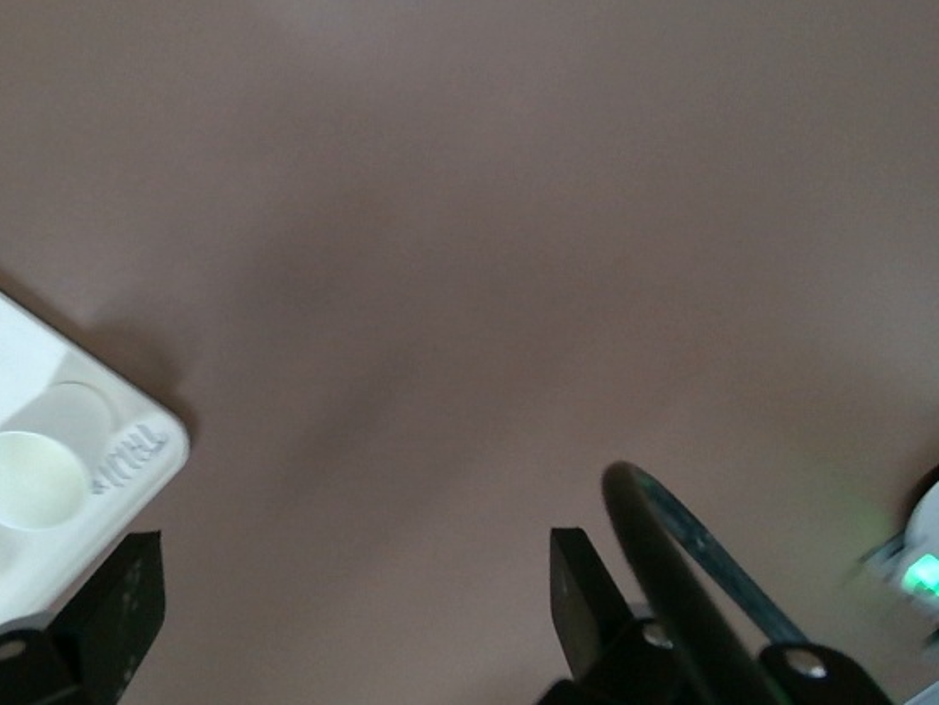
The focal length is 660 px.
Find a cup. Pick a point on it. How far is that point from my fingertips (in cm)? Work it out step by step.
Where the fingertips would meet: at (356, 539), depth ≈ 16.4 cm
Cup: at (31, 468), depth ≈ 42.3 cm
Ahead = object depth - fingertip depth = 42.3 - 16.4 = 25.9 cm
Right of the fingertips ≈ -22.8 cm
Down from the fingertips ≈ 4.9 cm
Straight-line distance = √(ahead² + right² + down²) = √(25.9² + (-22.8)² + 4.9²) = 34.9 cm
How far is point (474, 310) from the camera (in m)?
0.48
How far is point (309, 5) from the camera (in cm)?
39.7
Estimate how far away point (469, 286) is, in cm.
47.0
